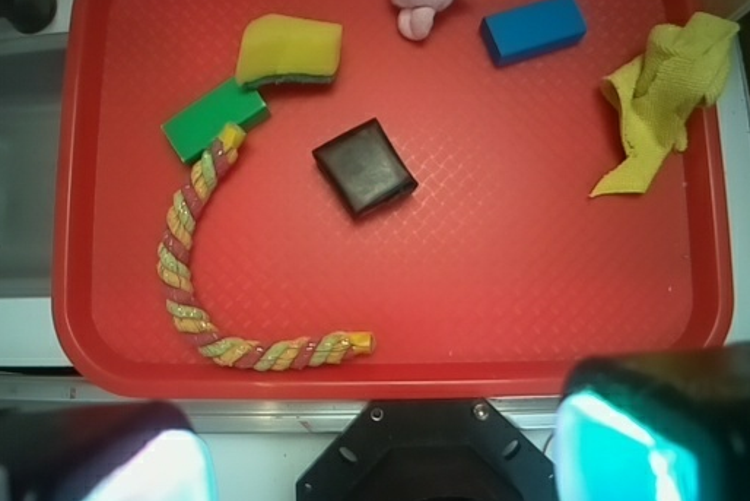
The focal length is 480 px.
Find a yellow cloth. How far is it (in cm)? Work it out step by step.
Position in the image: (663, 101)
Edge pixels: (594, 197), (708, 13)
Size in pixels = sqrt((708 - 594)^2 + (197 - 13)^2) = 216 px
Physical size: about 13.1 cm
Depth = focal length * physical size / size in pixels = 480 * 13.1 / 216 = 29.1 cm
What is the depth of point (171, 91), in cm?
31.8
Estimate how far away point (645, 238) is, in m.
0.31
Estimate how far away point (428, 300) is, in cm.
30.8
